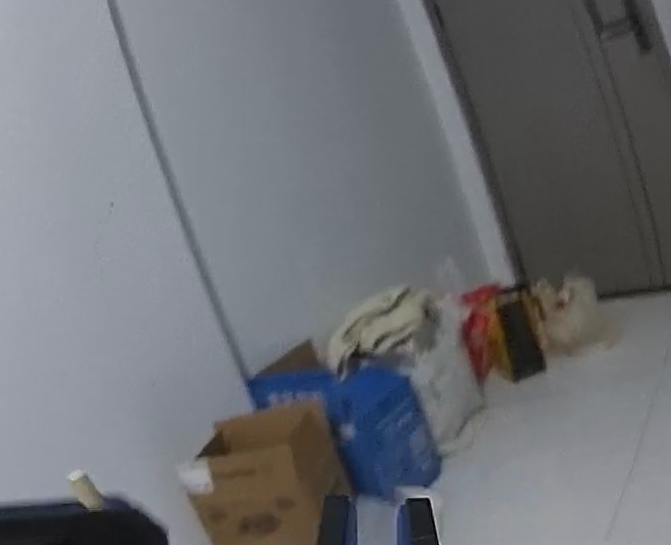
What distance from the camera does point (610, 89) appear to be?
2.015m

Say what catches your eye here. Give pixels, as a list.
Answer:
- chopstick (81,487)

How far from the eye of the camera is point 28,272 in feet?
3.268

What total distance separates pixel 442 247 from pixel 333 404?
1109mm

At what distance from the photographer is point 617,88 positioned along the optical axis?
1996 millimetres

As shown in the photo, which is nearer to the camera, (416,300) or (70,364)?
(70,364)

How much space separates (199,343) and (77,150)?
475 mm

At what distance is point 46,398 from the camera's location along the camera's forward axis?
970 mm

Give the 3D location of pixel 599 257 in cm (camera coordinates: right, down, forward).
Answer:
(102.2, -8.0, 224.0)

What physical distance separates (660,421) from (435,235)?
1.109 metres

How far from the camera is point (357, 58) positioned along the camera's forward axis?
1.997 m

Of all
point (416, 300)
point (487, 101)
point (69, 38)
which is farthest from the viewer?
point (487, 101)

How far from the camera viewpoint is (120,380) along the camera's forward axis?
1099mm

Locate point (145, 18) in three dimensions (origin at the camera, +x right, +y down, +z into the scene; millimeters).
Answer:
(-446, -605, 1312)

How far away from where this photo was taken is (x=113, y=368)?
109.0 centimetres

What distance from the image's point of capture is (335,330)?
5.302 ft

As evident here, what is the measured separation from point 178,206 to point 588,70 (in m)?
1.577

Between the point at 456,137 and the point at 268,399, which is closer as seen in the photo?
the point at 268,399
